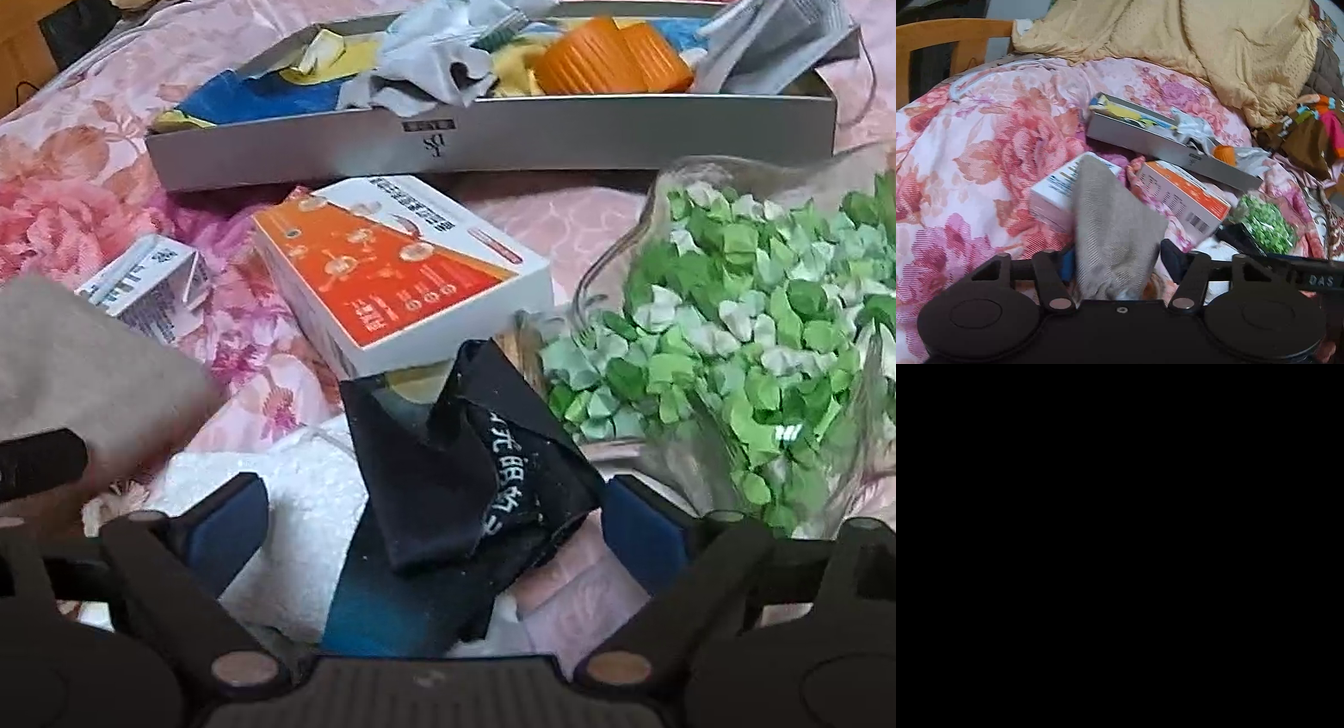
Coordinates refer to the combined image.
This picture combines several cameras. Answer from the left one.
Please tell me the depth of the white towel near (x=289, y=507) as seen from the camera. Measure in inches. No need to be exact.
7

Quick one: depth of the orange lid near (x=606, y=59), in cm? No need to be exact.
25

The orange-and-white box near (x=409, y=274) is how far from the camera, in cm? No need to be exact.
23

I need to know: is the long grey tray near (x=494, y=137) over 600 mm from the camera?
No.

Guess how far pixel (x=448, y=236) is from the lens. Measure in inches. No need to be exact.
10

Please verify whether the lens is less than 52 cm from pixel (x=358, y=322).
Yes.

